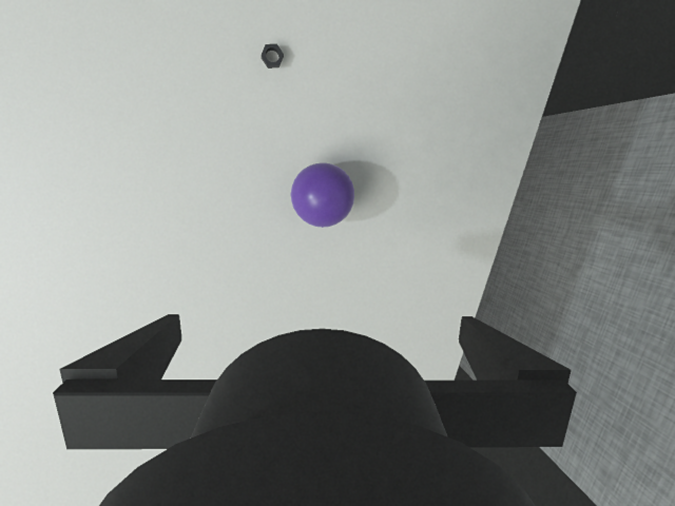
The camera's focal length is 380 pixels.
The ball at (322, 194) and the nut at (274, 49) sit about 101 millimeters from each other.
In this image, the depth of the ball at (322, 194) is roughly 235 millimeters.
In camera coordinates, the nut at (274, 49) has a depth of 246 millimeters.
The spot at (375, 206) is at a depth of 287 millimeters.
The distance from the camera to the spot at (575, 169) is 709 millimeters.
The estimated depth of the spot at (250, 41) from the camera is 247 millimeters.
The real-world distance between the spot at (152, 10) and the spot at (577, 94) is approximately 1051 millimeters.
